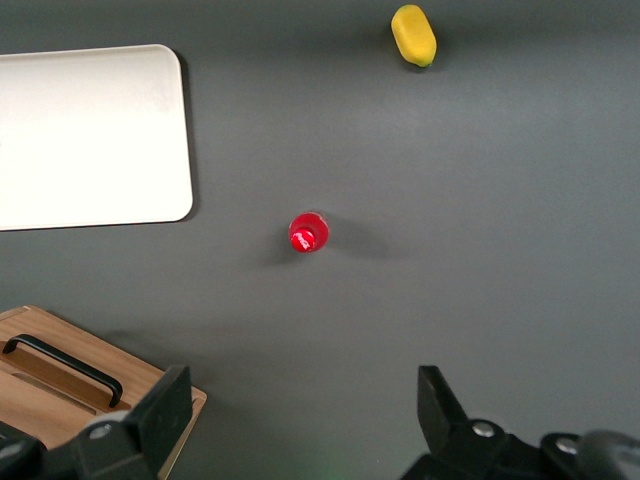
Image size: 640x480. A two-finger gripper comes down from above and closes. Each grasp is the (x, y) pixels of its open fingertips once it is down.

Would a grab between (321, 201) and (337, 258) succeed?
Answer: No

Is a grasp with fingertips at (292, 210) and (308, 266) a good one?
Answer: Yes

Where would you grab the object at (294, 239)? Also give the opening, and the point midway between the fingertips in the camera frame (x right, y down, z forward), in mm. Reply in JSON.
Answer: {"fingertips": [[284, 224], [328, 251]], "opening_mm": 63, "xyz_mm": [-22, -3, 470]}

